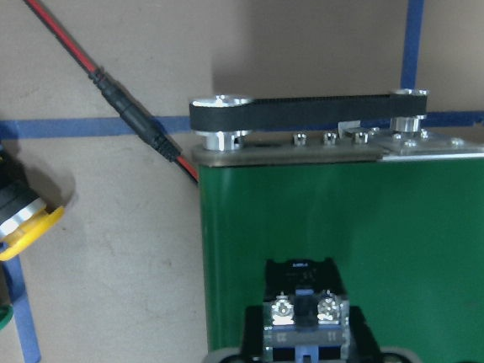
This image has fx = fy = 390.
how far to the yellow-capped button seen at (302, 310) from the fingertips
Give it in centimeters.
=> 3.1 cm
